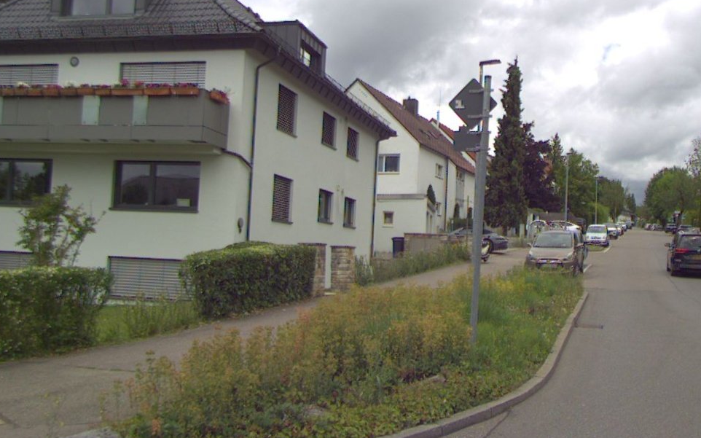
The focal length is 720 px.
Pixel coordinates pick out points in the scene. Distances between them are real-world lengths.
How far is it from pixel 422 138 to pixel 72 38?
3177 cm

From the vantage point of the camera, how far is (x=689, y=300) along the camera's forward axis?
15.8m

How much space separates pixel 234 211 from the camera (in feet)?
67.1

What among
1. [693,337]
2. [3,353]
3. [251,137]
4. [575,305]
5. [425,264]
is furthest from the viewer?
[425,264]

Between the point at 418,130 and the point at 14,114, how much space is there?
34600mm

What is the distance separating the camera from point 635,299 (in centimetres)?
1596

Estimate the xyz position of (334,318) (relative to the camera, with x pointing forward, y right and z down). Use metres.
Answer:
(7.88, -0.17, 1.05)

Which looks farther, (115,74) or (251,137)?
(251,137)

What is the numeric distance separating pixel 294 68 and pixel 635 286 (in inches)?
486

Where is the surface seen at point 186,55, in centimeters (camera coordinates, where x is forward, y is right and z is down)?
(2113, -466, -450)

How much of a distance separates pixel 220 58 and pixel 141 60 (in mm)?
2585

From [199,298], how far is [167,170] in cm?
1355

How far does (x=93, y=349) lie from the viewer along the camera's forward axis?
9.61 meters

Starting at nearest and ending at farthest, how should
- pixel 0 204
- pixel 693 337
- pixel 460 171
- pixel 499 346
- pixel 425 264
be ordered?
pixel 499 346 → pixel 693 337 → pixel 0 204 → pixel 425 264 → pixel 460 171

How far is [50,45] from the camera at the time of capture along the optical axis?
22444 millimetres

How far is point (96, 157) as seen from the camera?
2172 centimetres

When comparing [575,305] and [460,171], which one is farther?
[460,171]

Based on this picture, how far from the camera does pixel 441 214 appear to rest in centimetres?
5530

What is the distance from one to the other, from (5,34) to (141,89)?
5845 millimetres

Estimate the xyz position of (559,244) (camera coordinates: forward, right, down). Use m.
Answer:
(24.07, 7.20, 0.84)

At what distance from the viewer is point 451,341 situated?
286 inches

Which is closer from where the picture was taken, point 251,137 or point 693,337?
point 693,337

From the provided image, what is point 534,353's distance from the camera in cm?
874
